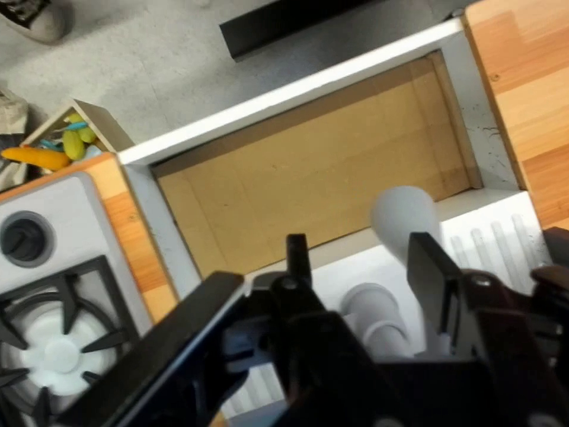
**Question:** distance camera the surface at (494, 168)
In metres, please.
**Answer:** 0.419 metres

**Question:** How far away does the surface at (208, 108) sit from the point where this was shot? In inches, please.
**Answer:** 38.3 inches

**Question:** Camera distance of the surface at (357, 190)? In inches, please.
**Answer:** 18.6 inches

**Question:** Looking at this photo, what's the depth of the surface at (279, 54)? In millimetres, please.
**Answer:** 953 millimetres

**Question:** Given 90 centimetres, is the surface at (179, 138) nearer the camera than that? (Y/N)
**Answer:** Y

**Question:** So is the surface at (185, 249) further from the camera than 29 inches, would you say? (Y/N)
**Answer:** N

